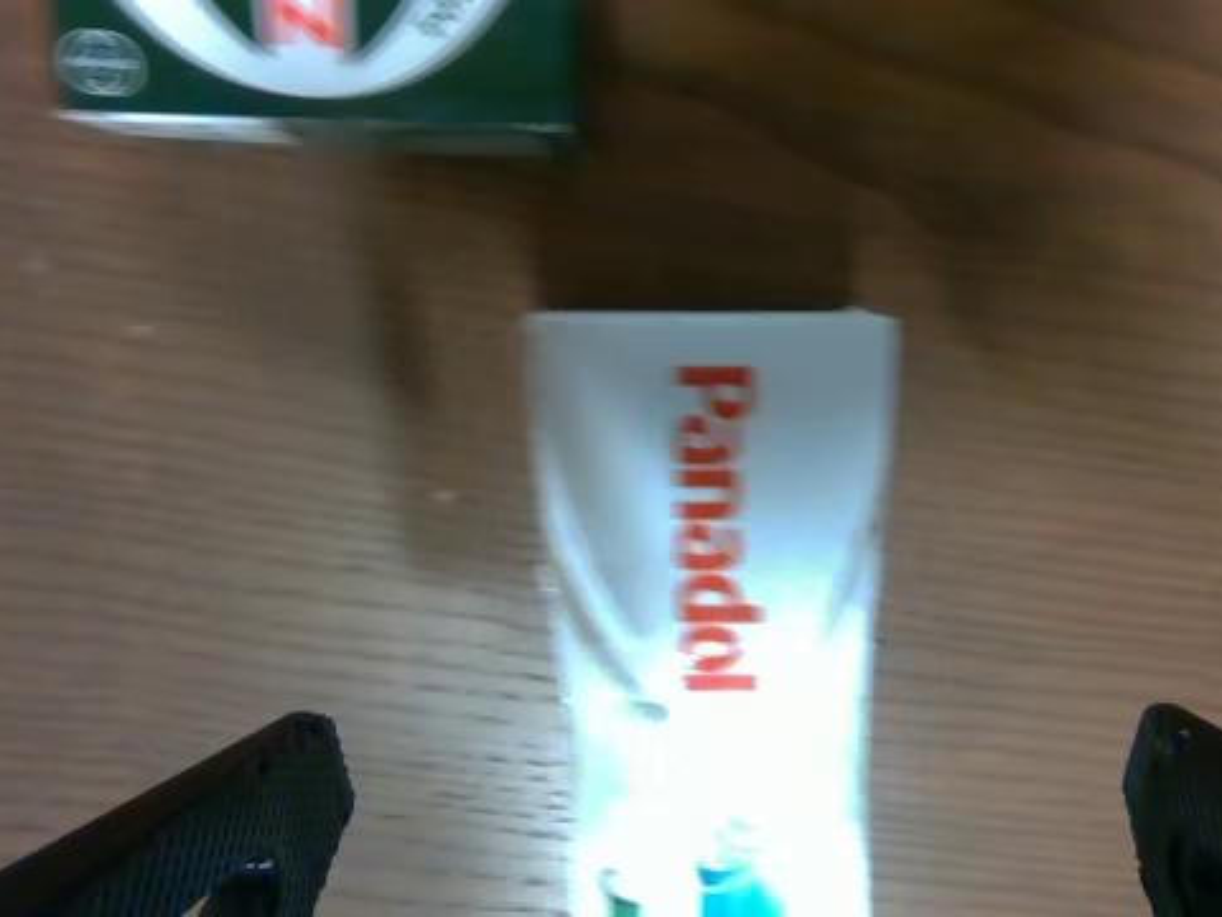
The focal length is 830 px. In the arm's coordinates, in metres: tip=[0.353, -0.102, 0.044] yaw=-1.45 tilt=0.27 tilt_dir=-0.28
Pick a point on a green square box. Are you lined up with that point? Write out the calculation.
Green square box: pixel (431, 75)
Going straight down, the gripper lands at: (693, 663)
Offset right in the picture: about -0.033 m
Offset up in the picture: about 0.079 m
Picture right, in the arm's axes = (cos(yaw), sin(yaw)) = (cos(-1.45), sin(-1.45)) = (0.121, -0.993)
Picture up, in the arm's axes = (-sin(yaw), cos(yaw)) = (0.993, 0.121)
Move = offset right * picture right + offset up * picture up = -0.033 * (0.121, -0.993) + 0.079 * (0.993, 0.121) = (0.074, 0.042) m
Target = tip + move = (0.353, -0.102) + (0.074, 0.042) = (0.427, -0.060) m
Distance to move = sqrt(0.074^2 + 0.042^2) = 0.085 m
Lined up (within 0.02 m)? 0.085 >= 0.02, so no
